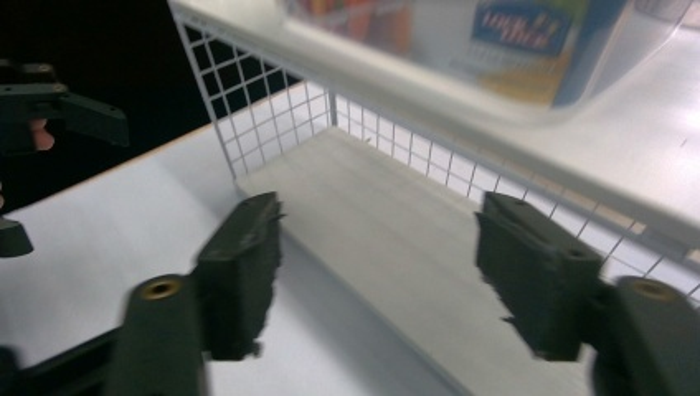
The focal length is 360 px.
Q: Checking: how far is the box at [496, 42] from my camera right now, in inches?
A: 4.8 inches
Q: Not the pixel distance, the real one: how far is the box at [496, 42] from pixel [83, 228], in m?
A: 0.445 metres
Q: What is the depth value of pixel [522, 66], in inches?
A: 4.8 inches
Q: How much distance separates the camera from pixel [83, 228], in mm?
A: 392 millimetres
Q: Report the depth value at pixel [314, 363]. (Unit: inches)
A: 10.7 inches
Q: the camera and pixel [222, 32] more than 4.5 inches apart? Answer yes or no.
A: yes
